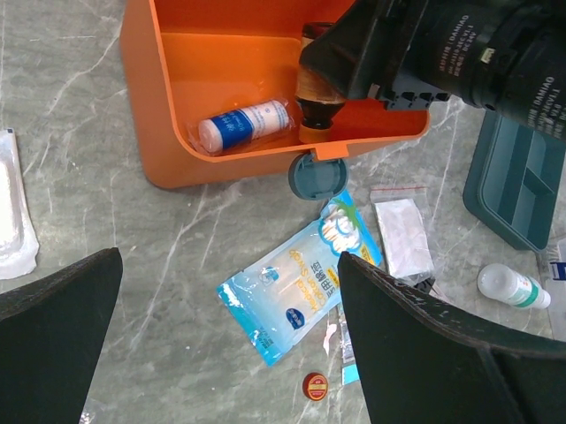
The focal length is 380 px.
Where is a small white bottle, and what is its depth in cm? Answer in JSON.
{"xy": [513, 286], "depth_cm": 46.6}
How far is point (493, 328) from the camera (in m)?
0.079
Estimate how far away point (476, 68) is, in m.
0.202
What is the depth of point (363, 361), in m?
0.117
